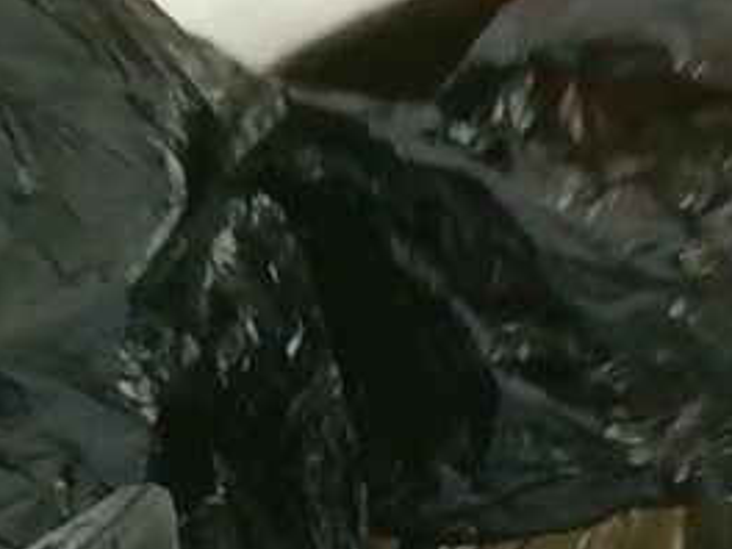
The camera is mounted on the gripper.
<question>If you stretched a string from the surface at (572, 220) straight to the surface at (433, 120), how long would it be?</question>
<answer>Around 1.2 in</answer>
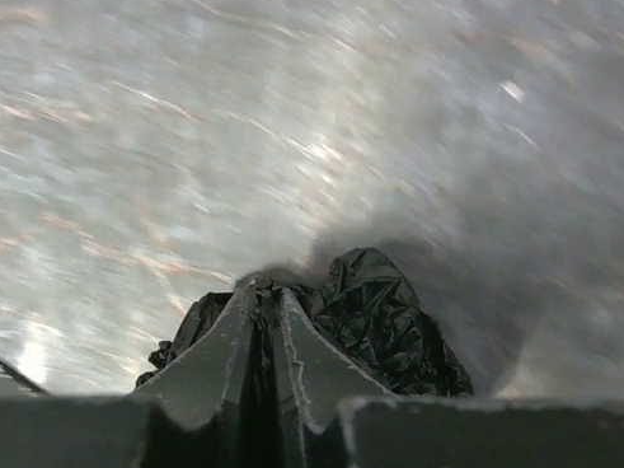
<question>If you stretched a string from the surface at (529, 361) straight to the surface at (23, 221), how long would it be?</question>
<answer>Around 8.2 in</answer>
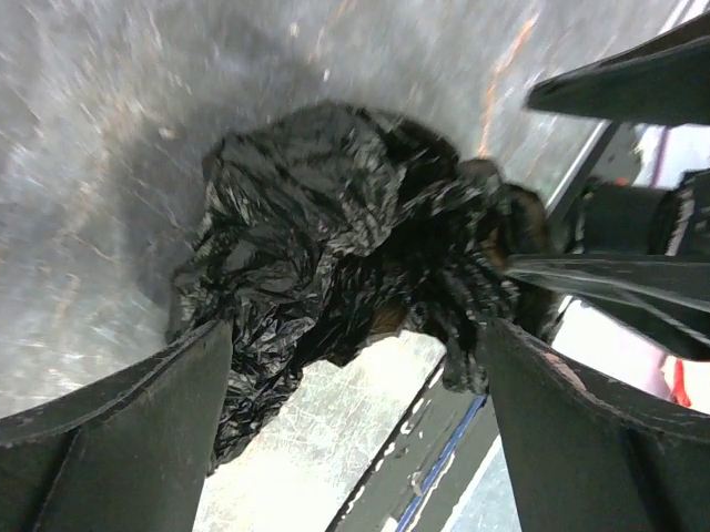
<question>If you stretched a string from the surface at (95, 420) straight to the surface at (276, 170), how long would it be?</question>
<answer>Around 3.8 in</answer>
